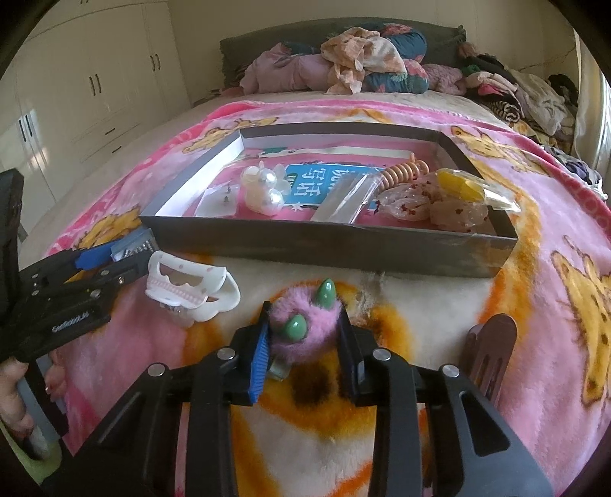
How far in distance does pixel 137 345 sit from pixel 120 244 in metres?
0.088

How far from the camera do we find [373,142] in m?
0.289

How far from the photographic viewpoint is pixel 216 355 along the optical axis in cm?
7.5

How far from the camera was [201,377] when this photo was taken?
6.2cm

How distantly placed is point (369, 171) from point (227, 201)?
155 mm

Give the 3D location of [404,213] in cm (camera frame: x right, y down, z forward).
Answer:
(7.0, -2.6, 14.9)

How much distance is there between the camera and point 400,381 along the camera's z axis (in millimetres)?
61

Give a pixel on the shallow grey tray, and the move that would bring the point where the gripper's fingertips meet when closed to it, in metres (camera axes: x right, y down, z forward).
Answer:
(328, 247), offset (0.015, -0.039, 0.014)

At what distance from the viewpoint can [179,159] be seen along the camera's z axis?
1.264 ft

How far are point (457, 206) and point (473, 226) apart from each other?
0.018 metres

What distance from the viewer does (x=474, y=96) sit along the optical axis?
36.96 inches

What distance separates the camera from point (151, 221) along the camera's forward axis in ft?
0.544

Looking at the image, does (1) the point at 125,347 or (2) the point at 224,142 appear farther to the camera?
(2) the point at 224,142

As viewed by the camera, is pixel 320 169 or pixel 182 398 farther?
pixel 320 169

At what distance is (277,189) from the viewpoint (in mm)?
192

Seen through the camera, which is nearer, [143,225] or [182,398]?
[182,398]

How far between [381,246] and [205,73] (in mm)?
2893

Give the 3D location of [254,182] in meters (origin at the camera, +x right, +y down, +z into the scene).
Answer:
(-0.039, -0.055, 0.180)

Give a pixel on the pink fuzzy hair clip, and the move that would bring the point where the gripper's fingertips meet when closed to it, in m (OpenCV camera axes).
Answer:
[306,335], offset (0.000, -0.001, -0.033)
